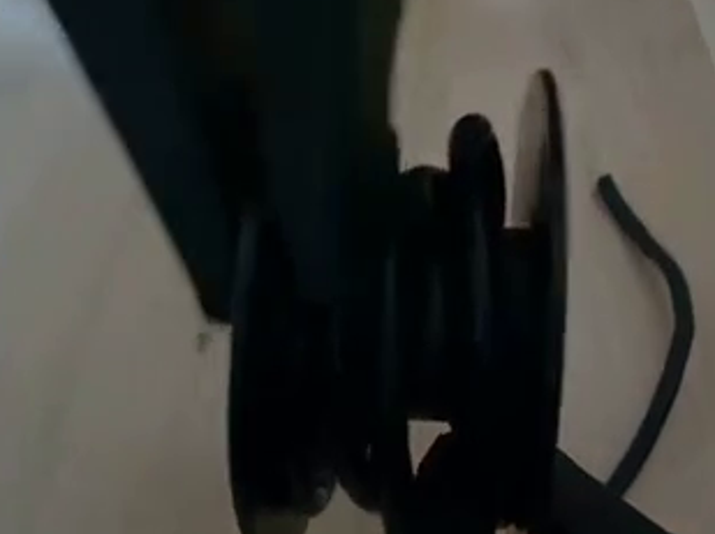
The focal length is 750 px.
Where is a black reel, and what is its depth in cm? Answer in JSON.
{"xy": [438, 343], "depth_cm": 9.1}
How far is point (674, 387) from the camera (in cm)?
17.6
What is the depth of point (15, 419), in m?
0.17
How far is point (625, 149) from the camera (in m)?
0.23
